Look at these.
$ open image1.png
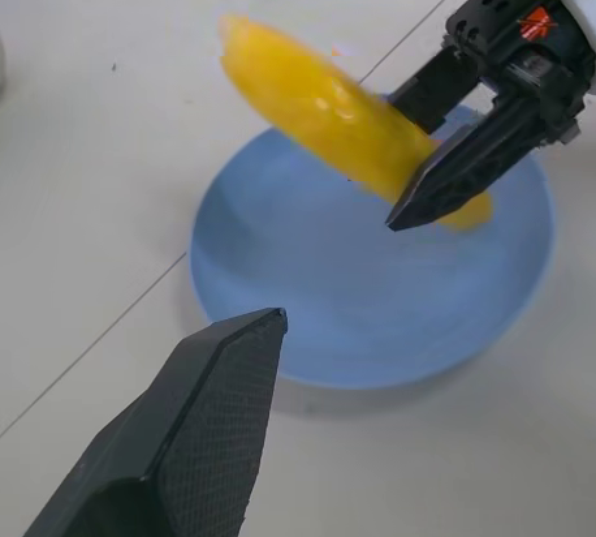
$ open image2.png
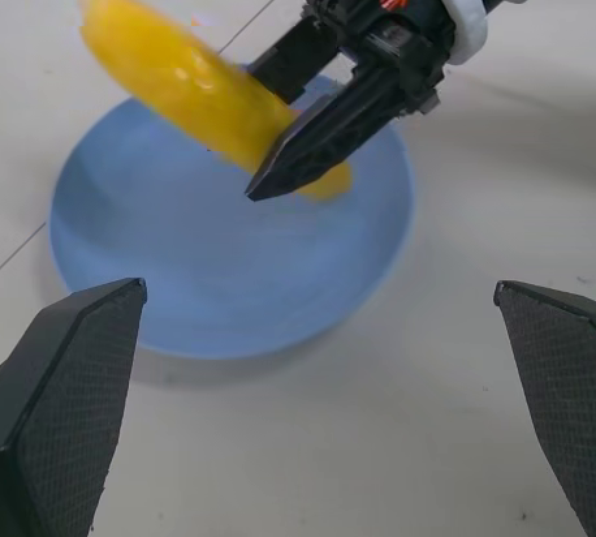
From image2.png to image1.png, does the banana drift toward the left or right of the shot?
right

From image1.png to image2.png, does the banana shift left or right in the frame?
left

